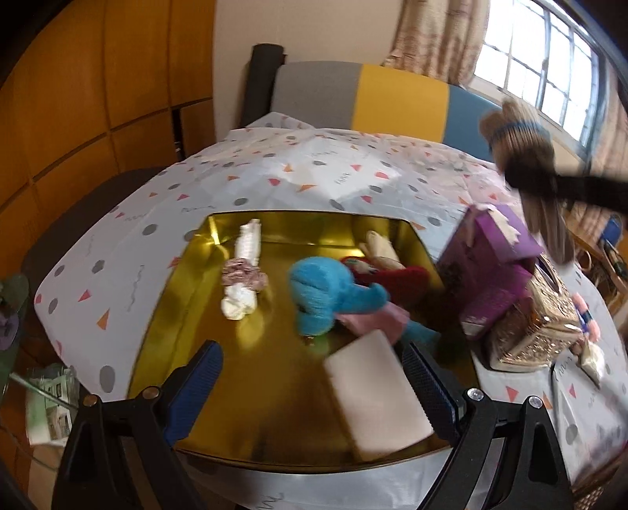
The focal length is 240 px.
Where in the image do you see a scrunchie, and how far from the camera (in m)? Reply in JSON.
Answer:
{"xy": [243, 275], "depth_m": 0.225}

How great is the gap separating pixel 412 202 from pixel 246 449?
513mm

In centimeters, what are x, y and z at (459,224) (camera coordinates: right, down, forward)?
(17.6, -6.1, 24.7)

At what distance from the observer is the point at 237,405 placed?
18.2 centimetres

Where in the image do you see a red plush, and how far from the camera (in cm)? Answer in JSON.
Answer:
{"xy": [400, 275], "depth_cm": 21.9}

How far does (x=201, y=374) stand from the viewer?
0.277ft

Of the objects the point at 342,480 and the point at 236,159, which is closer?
the point at 342,480

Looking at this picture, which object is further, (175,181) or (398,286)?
(175,181)

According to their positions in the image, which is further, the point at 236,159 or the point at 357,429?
the point at 236,159

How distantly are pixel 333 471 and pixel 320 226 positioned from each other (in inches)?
11.07

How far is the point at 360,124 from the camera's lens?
2.774 ft

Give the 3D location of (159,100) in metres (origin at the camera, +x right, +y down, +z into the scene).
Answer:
(-0.721, -0.823, 0.742)

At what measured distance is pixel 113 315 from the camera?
0.231 m

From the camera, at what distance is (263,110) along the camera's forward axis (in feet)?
3.119

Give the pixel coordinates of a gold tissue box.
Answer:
(542, 330)

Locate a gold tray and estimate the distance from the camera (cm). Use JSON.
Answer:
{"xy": [173, 314], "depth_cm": 21.6}

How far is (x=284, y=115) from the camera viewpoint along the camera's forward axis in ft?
2.906

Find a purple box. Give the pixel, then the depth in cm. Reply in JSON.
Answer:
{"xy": [491, 283], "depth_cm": 17.8}

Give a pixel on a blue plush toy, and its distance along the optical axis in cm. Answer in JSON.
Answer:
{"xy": [326, 290], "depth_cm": 19.3}

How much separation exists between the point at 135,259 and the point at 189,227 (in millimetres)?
107

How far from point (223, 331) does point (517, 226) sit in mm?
328

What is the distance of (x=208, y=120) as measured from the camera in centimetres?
115.2

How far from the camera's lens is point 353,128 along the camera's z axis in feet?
2.820
